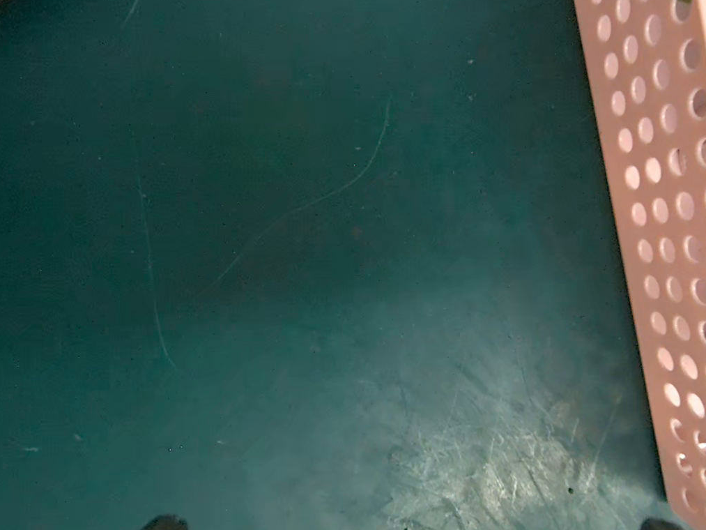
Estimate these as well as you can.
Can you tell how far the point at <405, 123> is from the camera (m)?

0.204 m

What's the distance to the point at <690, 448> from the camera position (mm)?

170 mm

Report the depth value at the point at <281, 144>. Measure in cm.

20.5 cm

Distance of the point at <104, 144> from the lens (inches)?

8.1 in

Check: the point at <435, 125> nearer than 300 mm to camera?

Yep

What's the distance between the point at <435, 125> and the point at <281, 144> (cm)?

6.6 cm

